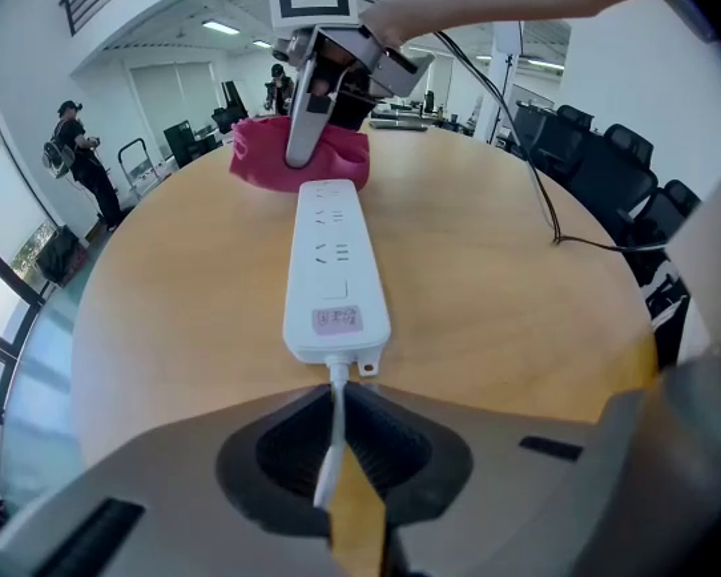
The vector from the power strip @ column 337, row 263 to the surface at column 261, row 390 has a length of 0.096m.
Relative to the camera, the red cloth @ column 265, row 158 sits at a depth of 0.161m.
In the real scene, the red cloth @ column 265, row 158 and the surface at column 272, row 204 are separated by 0.068m, point to point.
